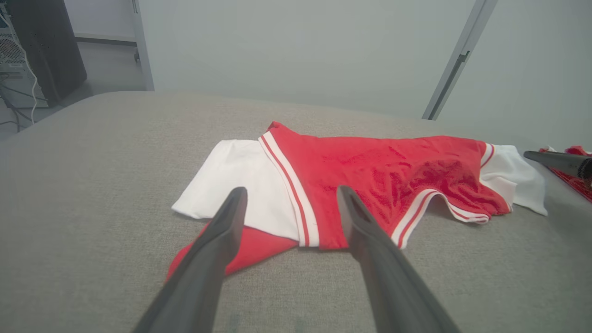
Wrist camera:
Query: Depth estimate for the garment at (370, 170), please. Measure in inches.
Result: 10 inches.
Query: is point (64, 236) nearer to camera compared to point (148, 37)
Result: Yes.
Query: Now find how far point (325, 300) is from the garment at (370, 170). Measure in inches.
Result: 5 inches.
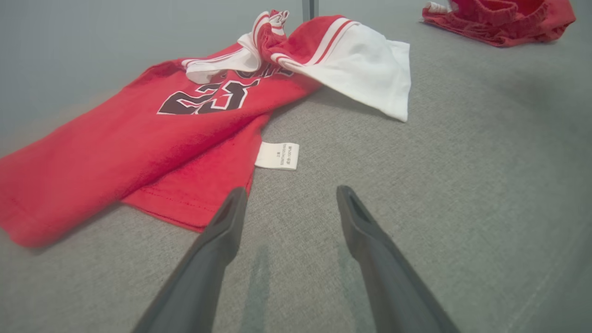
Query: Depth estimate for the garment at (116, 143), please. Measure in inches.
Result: 7 inches.
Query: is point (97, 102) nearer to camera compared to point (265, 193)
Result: No.
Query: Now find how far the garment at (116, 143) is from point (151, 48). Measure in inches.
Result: 20 inches.
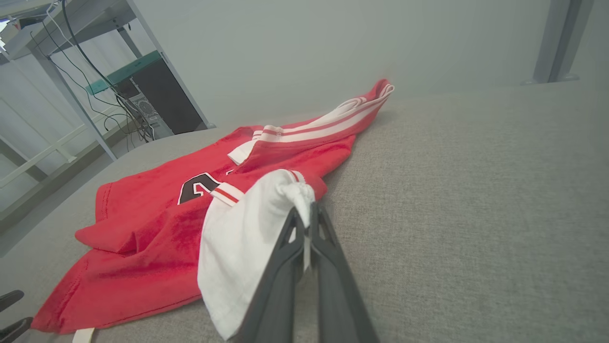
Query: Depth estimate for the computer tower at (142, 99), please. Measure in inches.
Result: 44 inches.
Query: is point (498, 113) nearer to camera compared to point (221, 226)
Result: No.
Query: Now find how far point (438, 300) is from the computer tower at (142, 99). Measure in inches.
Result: 54 inches.
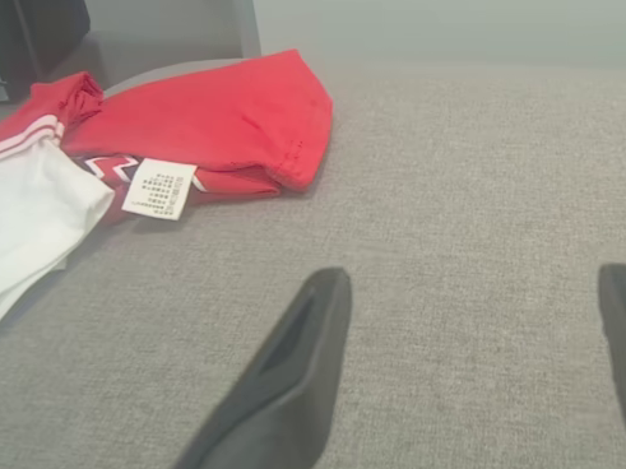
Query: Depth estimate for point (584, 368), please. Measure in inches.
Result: 8 inches.
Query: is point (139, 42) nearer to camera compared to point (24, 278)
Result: No.
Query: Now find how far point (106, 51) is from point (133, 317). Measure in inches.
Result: 61 inches.
